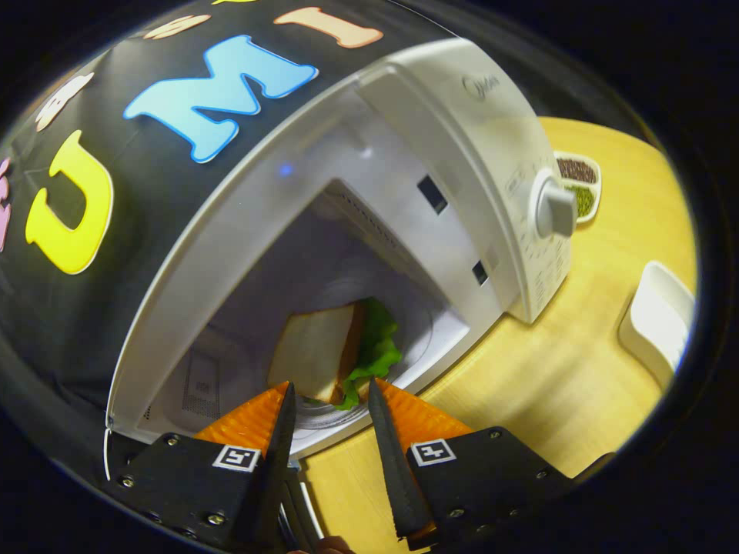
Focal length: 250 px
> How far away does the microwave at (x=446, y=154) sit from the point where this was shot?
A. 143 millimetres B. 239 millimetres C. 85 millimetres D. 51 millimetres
C. 85 millimetres
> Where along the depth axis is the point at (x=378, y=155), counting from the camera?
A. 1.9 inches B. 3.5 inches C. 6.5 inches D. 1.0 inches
B. 3.5 inches
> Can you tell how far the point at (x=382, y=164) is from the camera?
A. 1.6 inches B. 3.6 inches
B. 3.6 inches
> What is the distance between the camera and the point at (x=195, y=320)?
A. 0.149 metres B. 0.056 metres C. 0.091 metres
C. 0.091 metres
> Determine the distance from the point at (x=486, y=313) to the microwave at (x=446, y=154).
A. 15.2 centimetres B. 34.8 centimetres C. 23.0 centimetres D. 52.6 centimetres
A. 15.2 centimetres
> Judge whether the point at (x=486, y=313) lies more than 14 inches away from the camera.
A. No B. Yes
A. No
